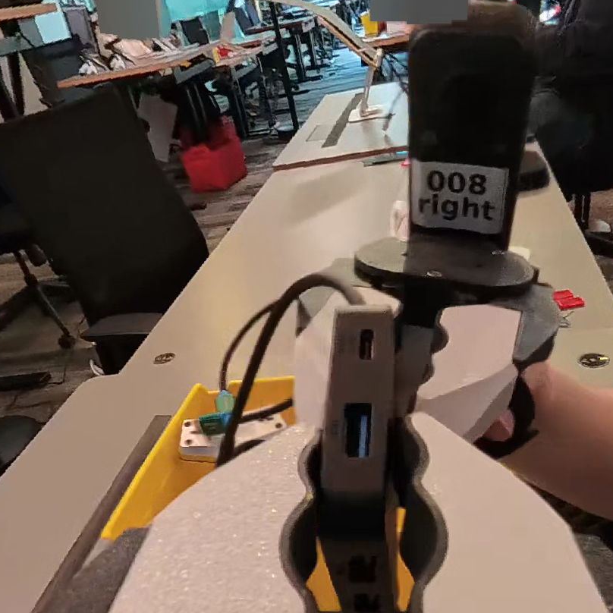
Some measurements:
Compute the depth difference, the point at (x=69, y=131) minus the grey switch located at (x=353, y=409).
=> Estimated 1.47 m.
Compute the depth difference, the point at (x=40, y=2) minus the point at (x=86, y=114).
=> Estimated 1.36 m.
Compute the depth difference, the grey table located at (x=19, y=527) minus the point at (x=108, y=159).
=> Estimated -1.03 m.
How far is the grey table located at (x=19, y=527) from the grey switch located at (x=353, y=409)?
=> My estimate is 0.63 m.
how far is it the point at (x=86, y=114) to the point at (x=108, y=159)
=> About 0.10 m.
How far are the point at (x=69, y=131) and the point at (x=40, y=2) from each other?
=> Best guess: 1.70 m.
